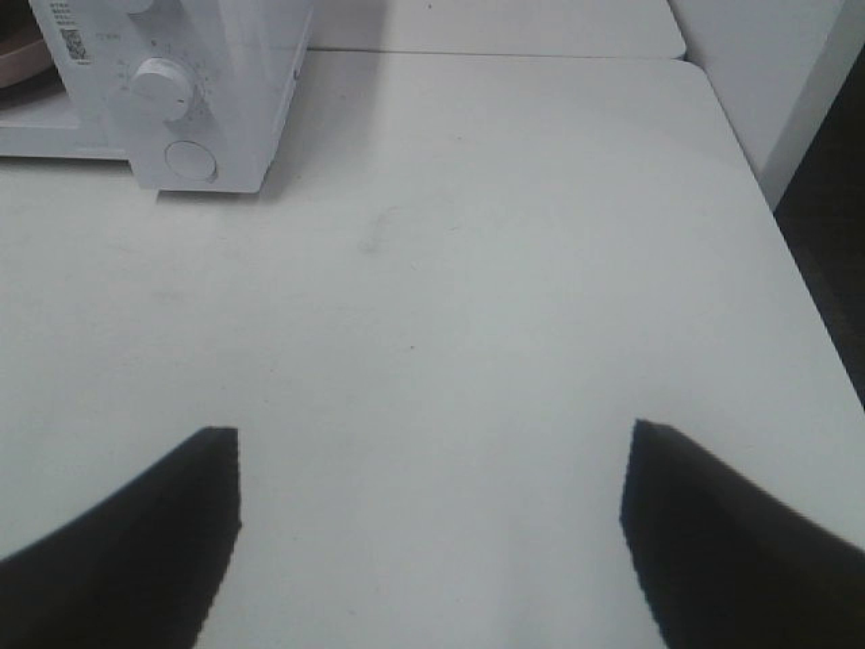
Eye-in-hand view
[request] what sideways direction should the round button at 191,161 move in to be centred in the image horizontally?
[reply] right
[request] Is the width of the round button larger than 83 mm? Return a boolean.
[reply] false
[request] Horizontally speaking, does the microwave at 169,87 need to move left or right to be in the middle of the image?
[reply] right
